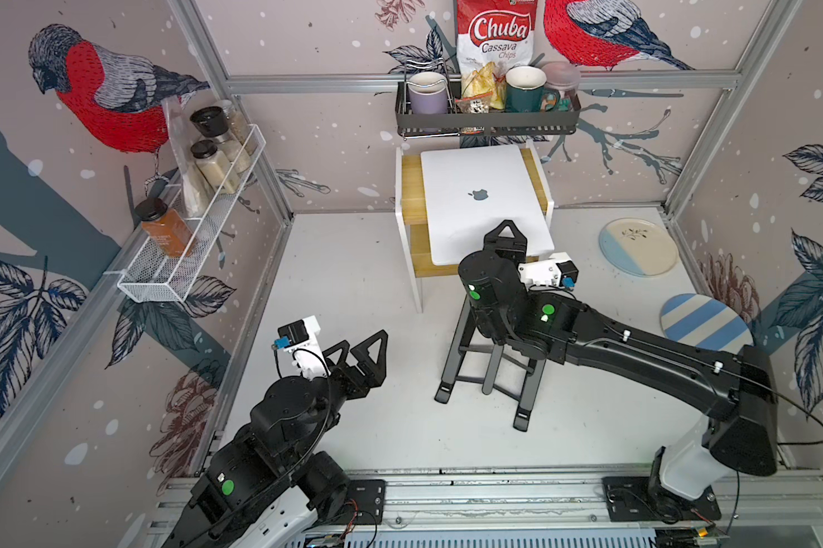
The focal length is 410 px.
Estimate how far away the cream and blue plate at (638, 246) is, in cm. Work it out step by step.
Edge pixels: (598, 246), (677, 246)
True size ≈ 21.7 cm
Size in pixels = 677 − 598 = 79 px
Depth = focal length × true size ÷ size in pixels = 410 × 21.7 ÷ 79 = 112.6 cm
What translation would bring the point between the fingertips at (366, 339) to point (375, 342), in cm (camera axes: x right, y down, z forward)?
2.6, -0.9, -5.6
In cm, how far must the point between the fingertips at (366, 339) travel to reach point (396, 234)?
20.2
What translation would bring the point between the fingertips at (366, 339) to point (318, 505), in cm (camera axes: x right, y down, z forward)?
-6.4, 24.8, -4.8
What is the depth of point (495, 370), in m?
0.864
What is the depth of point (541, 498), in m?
0.756
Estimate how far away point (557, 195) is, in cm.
124.2
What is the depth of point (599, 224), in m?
1.194
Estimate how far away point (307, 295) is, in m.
1.059
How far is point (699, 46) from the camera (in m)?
0.913
